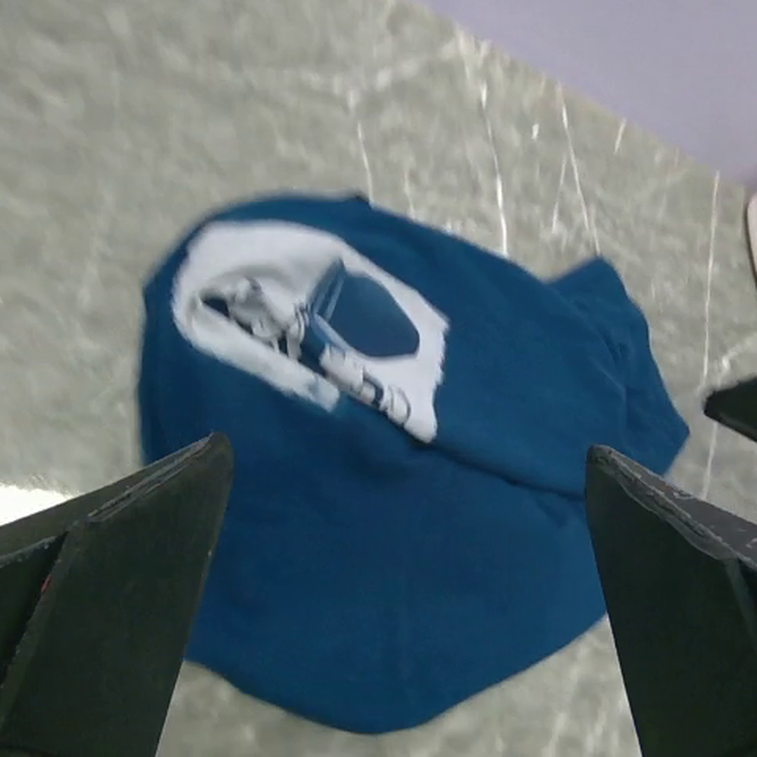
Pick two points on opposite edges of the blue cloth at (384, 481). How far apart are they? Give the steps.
True size ≈ 31.4 cm
Edges: (322, 721), (449, 234)
Size in the image = √((449 − 322)² + (721 − 234)²) = 503 px
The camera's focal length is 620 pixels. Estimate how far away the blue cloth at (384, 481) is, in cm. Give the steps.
Distance from the camera = focal length × true size / size in the image = 620 × 31.4 / 503 = 38.7 cm
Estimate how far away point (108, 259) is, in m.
0.353
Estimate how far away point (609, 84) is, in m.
0.644
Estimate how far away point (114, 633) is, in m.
0.096
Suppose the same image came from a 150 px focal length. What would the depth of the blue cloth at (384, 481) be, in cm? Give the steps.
Distance from the camera = focal length × true size / size in the image = 150 × 31.4 / 503 = 9.4 cm
